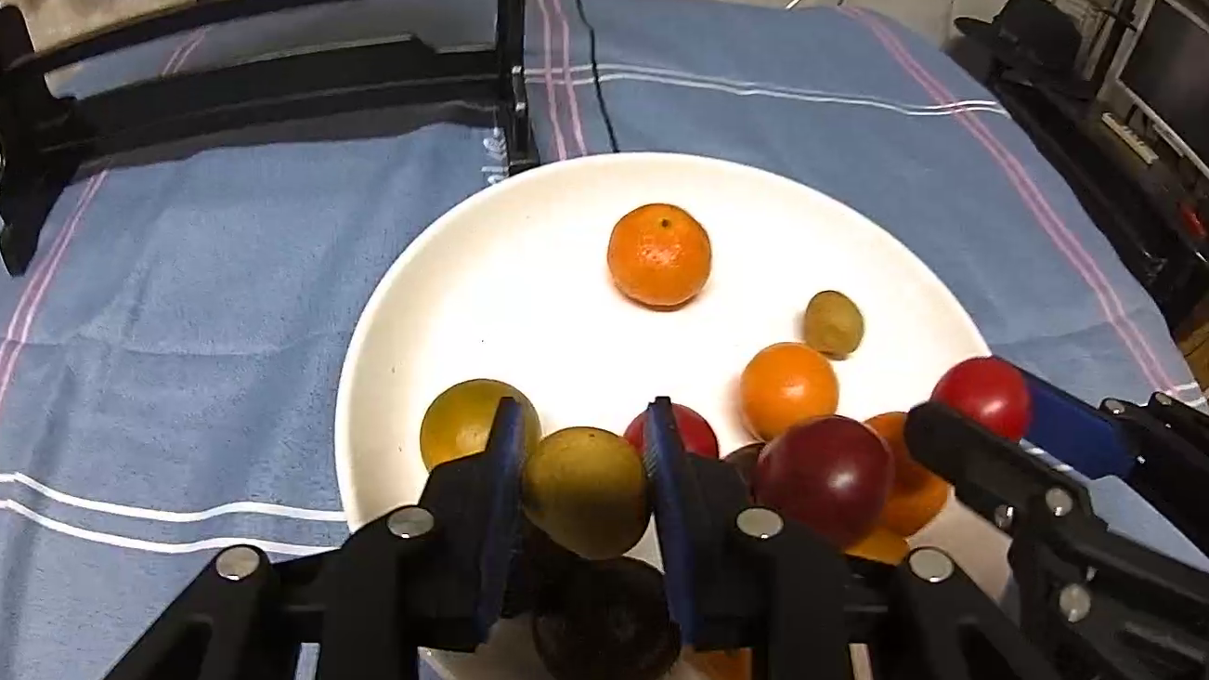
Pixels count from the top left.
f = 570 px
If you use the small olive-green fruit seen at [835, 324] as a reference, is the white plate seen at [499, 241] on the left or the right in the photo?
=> left
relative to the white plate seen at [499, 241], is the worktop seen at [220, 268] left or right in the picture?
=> left
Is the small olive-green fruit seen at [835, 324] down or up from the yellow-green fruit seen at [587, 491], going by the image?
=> up
